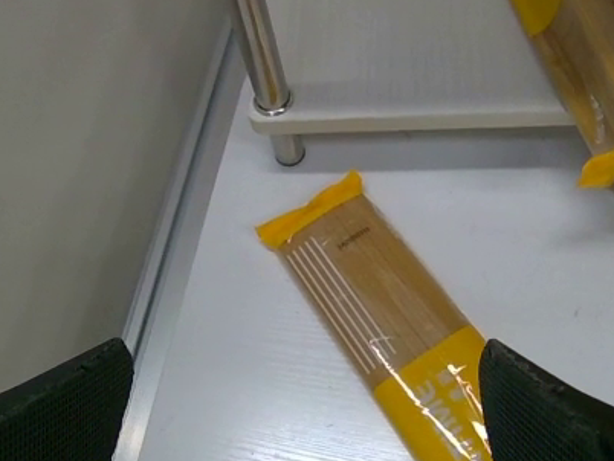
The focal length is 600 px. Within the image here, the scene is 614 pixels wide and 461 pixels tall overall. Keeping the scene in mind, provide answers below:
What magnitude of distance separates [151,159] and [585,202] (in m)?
0.360

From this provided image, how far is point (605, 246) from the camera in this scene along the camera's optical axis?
16.91 inches

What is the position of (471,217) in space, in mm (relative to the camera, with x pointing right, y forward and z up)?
(125, 457, 10)

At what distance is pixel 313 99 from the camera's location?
44.7cm

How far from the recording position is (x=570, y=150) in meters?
0.475

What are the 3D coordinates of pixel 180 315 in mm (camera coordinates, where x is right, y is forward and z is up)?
(-95, 454, -64)

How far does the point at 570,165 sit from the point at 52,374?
0.441 m

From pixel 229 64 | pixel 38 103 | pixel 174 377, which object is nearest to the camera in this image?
pixel 38 103

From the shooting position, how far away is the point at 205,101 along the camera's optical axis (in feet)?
1.912

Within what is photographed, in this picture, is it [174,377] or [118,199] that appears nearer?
[174,377]

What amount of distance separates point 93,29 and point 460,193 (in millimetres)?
297

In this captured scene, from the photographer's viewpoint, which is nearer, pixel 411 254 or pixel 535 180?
pixel 411 254

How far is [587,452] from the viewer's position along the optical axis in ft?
0.257

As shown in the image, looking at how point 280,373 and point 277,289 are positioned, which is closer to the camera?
point 280,373

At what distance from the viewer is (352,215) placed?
451mm

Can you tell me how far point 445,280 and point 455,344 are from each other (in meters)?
0.060

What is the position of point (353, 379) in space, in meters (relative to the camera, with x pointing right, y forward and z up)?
(0.032, 0.409, -0.103)

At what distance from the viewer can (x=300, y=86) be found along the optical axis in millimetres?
456

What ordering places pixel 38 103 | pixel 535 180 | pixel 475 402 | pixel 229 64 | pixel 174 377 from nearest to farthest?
pixel 475 402 < pixel 38 103 < pixel 174 377 < pixel 535 180 < pixel 229 64

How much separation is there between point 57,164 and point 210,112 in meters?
0.186

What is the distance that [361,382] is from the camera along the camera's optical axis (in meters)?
0.407

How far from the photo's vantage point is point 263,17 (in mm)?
388

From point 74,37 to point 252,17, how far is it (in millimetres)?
134
